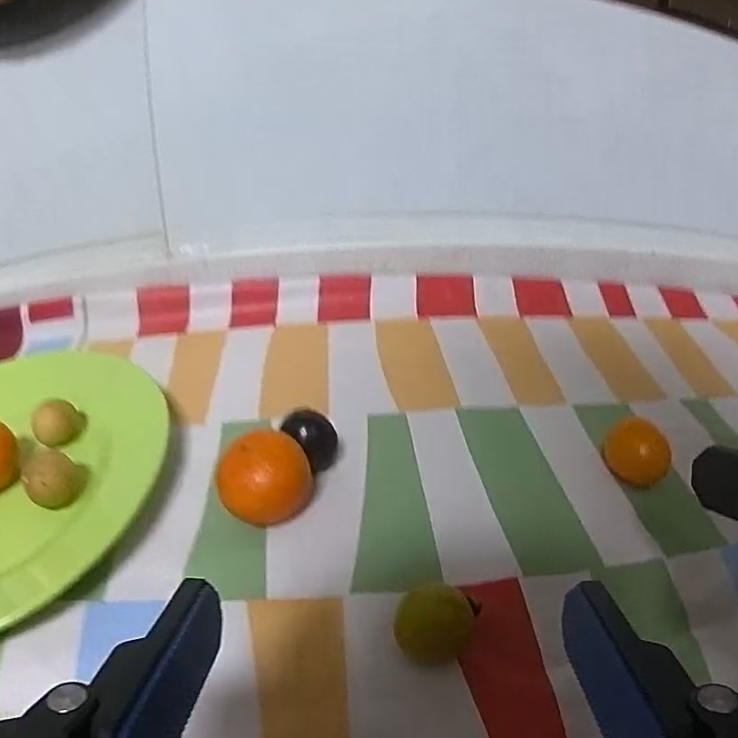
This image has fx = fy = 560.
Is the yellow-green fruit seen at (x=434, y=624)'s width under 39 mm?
yes

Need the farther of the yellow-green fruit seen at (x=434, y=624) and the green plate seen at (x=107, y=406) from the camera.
the green plate

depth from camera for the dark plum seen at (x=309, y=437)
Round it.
25 cm

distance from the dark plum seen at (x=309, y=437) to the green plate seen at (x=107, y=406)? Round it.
13 cm

